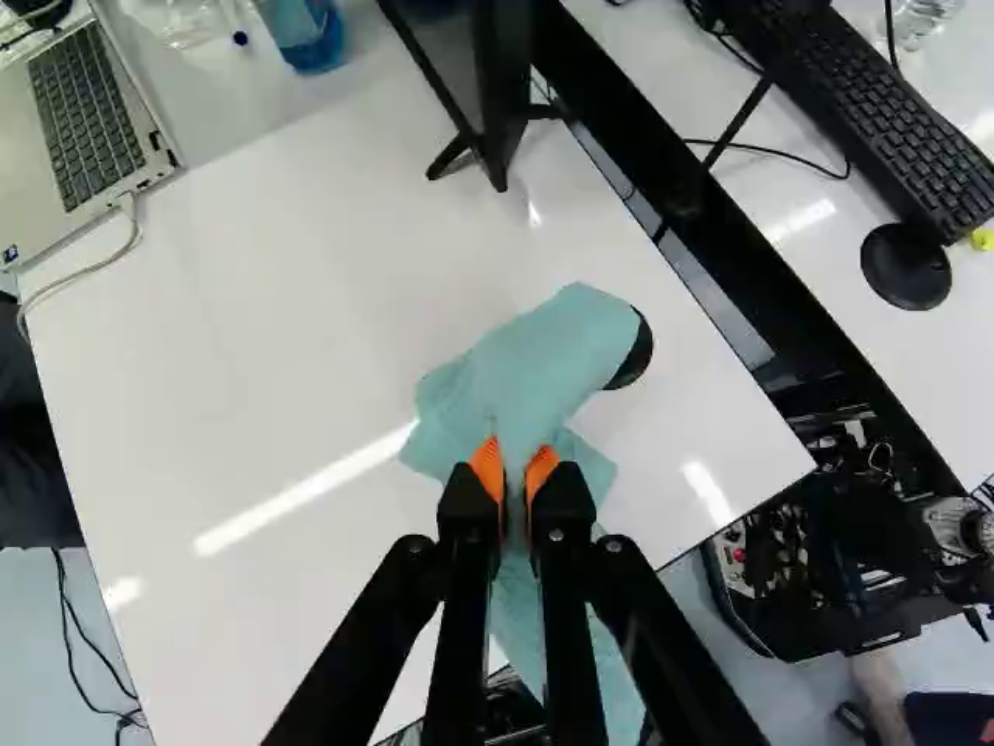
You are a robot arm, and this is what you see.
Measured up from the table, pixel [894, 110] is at 2.6 centimeters.
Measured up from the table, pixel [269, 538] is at 0.0 centimeters.
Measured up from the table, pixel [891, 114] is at 3.1 centimeters.
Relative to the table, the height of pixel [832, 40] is 2.8 centimeters.
